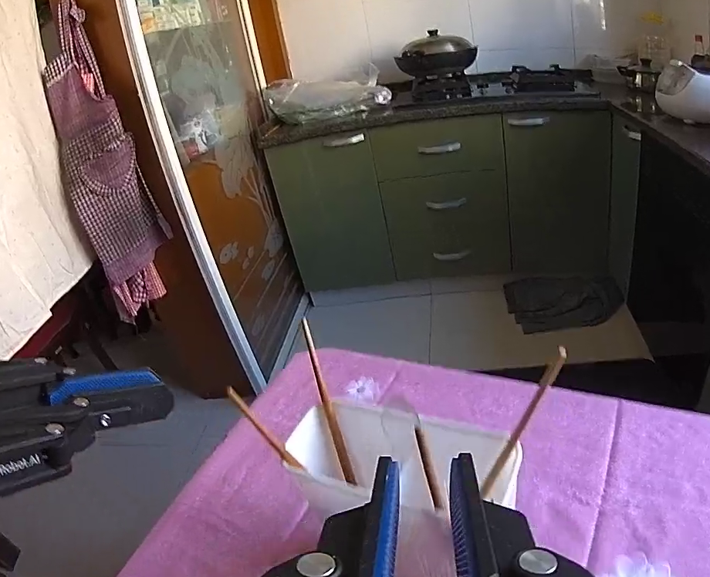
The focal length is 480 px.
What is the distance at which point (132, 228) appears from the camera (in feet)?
4.160

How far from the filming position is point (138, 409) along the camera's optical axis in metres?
0.199

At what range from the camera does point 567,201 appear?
5.404 ft

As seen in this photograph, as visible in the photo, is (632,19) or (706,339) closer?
(706,339)

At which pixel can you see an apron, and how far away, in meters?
(99, 159), 1.144 meters

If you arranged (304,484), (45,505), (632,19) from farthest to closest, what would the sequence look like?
(632,19) → (45,505) → (304,484)

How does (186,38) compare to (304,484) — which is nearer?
(304,484)

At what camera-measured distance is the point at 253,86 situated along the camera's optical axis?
173.9cm

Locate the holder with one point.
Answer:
[413,469]

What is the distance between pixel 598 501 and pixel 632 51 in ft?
6.988

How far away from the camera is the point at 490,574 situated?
0.067 metres

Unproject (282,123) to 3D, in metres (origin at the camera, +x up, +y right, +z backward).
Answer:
(0.661, -0.296, -1.804)

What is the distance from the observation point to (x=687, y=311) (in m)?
1.014

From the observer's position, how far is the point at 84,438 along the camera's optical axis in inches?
6.71

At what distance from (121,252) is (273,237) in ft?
2.243

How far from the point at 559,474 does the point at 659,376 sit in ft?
3.804

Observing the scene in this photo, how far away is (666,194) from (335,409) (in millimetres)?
1192

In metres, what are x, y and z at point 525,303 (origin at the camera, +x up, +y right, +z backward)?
(-0.050, 0.666, -1.791)

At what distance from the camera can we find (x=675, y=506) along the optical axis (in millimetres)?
317
